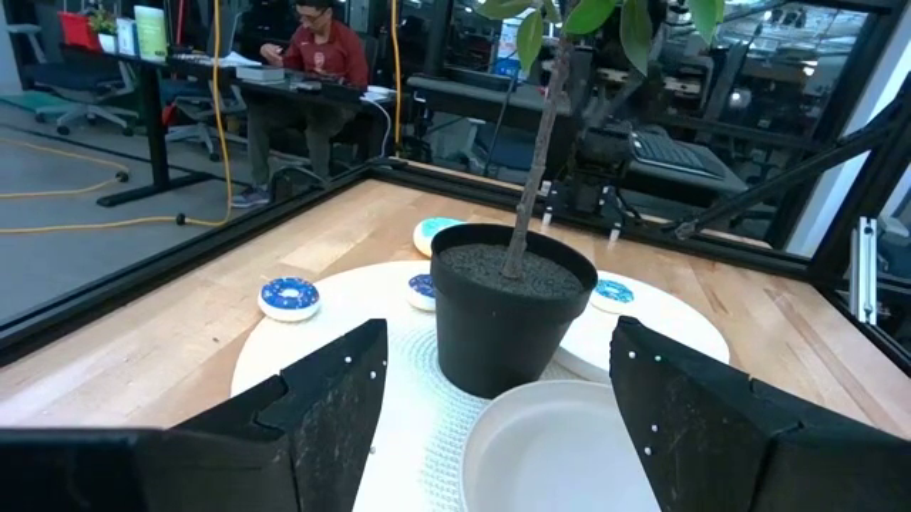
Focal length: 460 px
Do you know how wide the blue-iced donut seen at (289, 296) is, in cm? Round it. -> About 5 centimeters.
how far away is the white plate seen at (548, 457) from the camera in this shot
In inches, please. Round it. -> Roughly 12 inches.
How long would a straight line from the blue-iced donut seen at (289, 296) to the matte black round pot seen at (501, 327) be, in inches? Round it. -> ~8 inches
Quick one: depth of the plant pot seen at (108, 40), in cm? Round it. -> Somewhere near 212 centimeters.
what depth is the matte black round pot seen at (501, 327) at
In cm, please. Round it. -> Depth: 30 centimeters.
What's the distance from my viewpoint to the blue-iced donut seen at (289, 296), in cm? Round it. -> Estimated at 39 centimeters.
